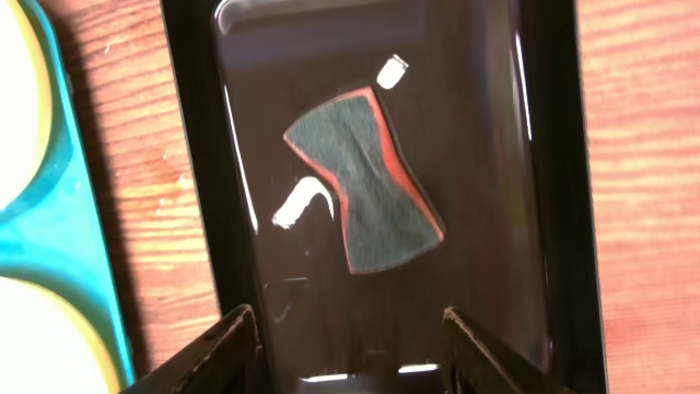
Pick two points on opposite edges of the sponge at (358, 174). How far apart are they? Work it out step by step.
Actual span: about 8.9 cm
Edges: (324, 104), (402, 262)
Span in pixels = sqrt((402 - 324)^2 + (262 - 104)^2) = 176 px
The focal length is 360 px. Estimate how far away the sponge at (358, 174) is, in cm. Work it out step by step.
Distance = focal length * actual span / span in pixels = 360 * 8.9 / 176 = 18.2 cm
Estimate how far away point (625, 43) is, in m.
0.190
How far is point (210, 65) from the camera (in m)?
0.198
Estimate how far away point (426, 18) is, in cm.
19.3
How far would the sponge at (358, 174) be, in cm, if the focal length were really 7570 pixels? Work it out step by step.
Distance = focal length * actual span / span in pixels = 7570 * 8.9 / 176 = 382.8 cm
